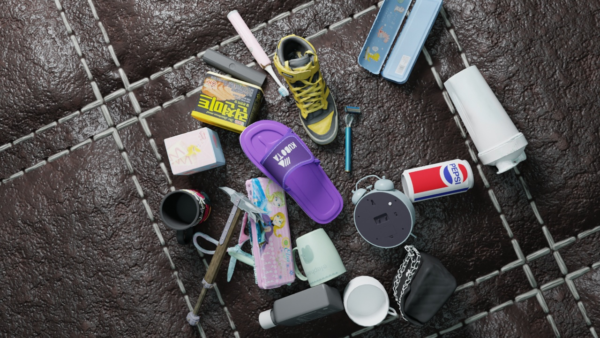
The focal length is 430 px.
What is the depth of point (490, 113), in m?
0.844
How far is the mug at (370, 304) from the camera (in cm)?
90.9
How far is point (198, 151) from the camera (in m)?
0.881
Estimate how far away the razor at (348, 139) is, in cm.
94.1
